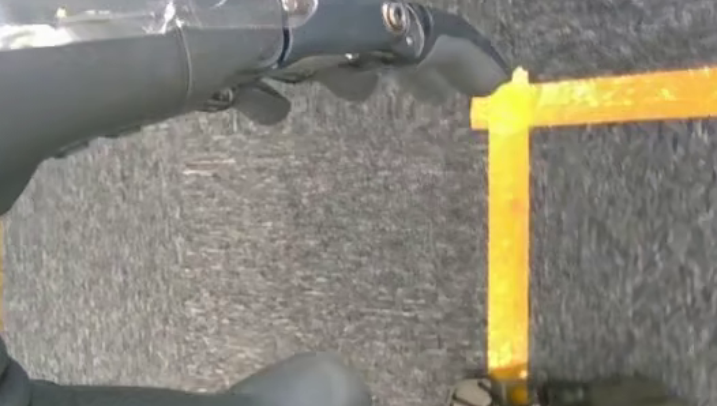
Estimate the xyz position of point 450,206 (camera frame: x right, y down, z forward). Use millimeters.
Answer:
(84, 3, 533)

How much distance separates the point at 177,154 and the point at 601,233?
461 mm

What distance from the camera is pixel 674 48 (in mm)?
445

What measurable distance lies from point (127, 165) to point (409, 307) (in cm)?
39.2

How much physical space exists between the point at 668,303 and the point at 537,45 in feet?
0.770

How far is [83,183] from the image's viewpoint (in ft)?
2.474

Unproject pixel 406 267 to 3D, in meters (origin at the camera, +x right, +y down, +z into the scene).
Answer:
(0.046, 0.062, 0.555)

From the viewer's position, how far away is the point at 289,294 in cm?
61.7

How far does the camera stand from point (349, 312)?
586mm

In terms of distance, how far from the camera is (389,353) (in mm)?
568

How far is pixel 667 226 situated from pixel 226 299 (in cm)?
44.8

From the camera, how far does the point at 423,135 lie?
0.542 metres

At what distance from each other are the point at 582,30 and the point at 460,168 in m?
0.151

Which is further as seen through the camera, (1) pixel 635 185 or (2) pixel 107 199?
(2) pixel 107 199

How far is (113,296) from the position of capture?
741 mm

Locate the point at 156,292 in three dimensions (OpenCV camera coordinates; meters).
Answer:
(-0.242, 0.107, 0.705)

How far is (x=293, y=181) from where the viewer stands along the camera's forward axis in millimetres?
608

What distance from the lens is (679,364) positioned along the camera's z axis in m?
0.451

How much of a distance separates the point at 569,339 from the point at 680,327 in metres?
0.087

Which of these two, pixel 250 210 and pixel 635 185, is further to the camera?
pixel 250 210
